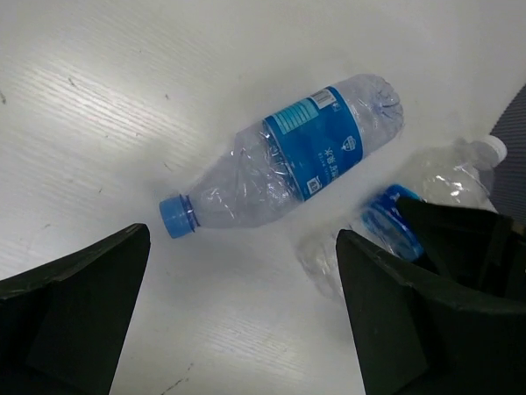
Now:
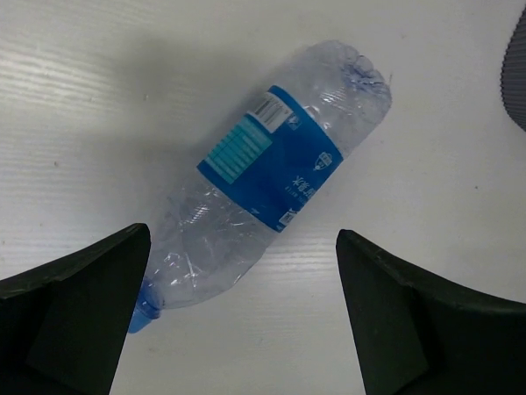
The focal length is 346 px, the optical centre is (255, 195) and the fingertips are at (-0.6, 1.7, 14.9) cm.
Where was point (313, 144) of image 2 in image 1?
[345, 126]
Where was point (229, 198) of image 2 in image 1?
[278, 145]
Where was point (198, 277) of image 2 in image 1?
[233, 209]
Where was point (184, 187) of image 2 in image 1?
[250, 128]
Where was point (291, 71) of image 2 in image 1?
[340, 82]
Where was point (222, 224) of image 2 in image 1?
[266, 168]
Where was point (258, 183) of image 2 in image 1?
[301, 141]
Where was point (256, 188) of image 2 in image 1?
[299, 144]
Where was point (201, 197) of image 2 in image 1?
[259, 139]
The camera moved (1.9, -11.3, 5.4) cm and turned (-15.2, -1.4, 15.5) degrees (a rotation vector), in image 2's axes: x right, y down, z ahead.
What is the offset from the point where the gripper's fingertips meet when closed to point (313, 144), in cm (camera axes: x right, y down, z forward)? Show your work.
Same point in image 1: (345, 126)
Lens distortion: small
Corrected for the turn = (345, 126) rotated by (15.2, 1.4, -15.5) degrees = (327, -3)
Parallax in y = -3 - 144 = -147 px
Pixels from centre = -3 - 195 = -198 px
Depth = (focal length * move down - pixels from centre * move ahead) / parallax = (346 * (-11.3) - (-198) * 5.4) / (-147) = (-3909.8 - (-1069.2)) / (-147) = -2840.6 / (-147) = 19.3 cm
Right of the camera = (x - centre x) * depth / focal length = (313 - 255) * 19.3 / 346 = 3.2 cm
Down from the camera = (y - centre y) * depth / focal length = (144 - 195) * 19.3 / 346 = -2.8 cm
From the fingertips = (right, down, depth) - fingertips = (3.2, -2.8, 19.3) - (-0.6, 1.7, 14.9) = (3.8, -4.5, 4.4) cm
Between the fingers? no
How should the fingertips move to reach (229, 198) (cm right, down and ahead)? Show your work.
Same point in image 1: (278, 145)
Lens distortion: small
Corrected for the turn = (278, 145) rotated by (15.2, 1.4, -15.5) degrees = (260, 40)
Parallax in y = 40 - 198 = -158 px
Pixels from centre = 40 - 195 = -155 px
Depth = (focal length * move down - pixels from centre * move ahead) / parallax = (346 * (-11.3) - (-155) * 5.4) / (-158) = (-3909.8 - (-837)) / (-158) = -3072.8 / (-158) = 19.4 cm
Right of the camera = (x - centre x) * depth / focal length = (229 - 255) * 19.4 / 346 = -1.5 cm
Down from the camera = (y - centre y) * depth / focal length = (198 - 195) * 19.4 / 346 = 0.2 cm
From the fingertips = (right, down, depth) - fingertips = (-1.5, 0.2, 19.4) - (-0.6, 1.7, 14.9) = (-0.9, -1.5, 4.5) cm
Between the fingers? no
